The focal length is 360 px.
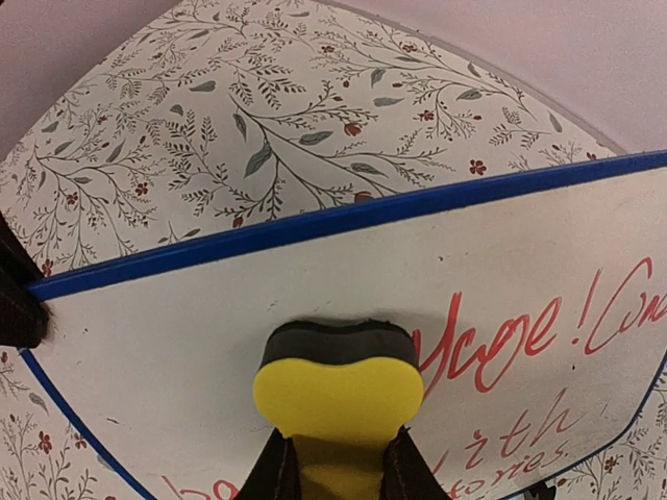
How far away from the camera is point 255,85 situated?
335mm

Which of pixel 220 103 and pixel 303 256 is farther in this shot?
pixel 220 103

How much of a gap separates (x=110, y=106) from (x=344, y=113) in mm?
278

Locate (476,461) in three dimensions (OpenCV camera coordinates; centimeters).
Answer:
(6.7, 10.0, 13.7)

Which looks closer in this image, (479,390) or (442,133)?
(479,390)

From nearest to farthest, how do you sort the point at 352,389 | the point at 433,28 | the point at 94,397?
1. the point at 352,389
2. the point at 94,397
3. the point at 433,28

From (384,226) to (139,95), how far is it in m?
0.393

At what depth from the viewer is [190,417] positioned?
103 mm

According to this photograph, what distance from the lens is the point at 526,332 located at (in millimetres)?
104

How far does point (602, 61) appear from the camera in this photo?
266mm

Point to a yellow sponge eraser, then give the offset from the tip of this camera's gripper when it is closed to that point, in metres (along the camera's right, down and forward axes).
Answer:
[338,392], offset (-0.001, -0.021, -0.021)

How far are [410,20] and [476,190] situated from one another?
16.47 inches

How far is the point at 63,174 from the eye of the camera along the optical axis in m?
0.306

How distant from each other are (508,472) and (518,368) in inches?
3.69

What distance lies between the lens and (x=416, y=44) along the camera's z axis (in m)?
0.360

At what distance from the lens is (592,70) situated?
28.2 cm

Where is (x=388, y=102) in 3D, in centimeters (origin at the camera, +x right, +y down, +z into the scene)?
(5.1, -14.0, 32.0)

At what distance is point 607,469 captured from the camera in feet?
0.613
